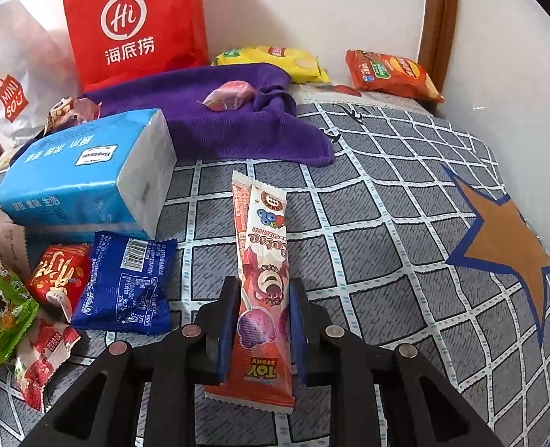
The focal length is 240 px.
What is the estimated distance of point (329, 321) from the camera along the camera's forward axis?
0.087 metres

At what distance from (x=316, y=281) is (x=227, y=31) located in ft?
1.516

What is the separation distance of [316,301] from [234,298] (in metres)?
0.044

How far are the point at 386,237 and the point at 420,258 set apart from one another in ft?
0.087

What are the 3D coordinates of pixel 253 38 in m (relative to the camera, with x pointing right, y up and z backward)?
(-0.036, 0.350, -0.364)

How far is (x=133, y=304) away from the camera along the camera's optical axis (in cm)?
9.5

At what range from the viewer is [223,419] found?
76mm

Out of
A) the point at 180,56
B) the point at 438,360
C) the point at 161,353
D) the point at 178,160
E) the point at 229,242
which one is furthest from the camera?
the point at 180,56

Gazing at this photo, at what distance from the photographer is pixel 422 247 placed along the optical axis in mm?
138

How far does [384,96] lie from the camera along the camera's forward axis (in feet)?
1.143

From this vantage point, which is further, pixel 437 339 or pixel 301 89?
pixel 301 89

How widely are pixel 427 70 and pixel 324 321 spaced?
58.0 centimetres

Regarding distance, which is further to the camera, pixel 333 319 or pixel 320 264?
pixel 320 264

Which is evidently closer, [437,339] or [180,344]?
[180,344]

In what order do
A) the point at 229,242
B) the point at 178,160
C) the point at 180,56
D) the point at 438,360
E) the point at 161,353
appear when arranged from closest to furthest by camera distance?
the point at 161,353
the point at 438,360
the point at 229,242
the point at 178,160
the point at 180,56

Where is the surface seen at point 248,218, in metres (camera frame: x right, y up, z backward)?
(-0.013, 0.003, -0.124)

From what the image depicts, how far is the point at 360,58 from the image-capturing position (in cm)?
34.8

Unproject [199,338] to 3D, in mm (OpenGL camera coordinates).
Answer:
(-25, -38, -72)

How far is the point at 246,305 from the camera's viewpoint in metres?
0.104

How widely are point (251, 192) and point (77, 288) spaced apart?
11.3cm

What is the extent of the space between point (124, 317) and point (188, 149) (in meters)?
0.140

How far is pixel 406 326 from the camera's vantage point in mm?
106

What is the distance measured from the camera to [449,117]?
0.392m
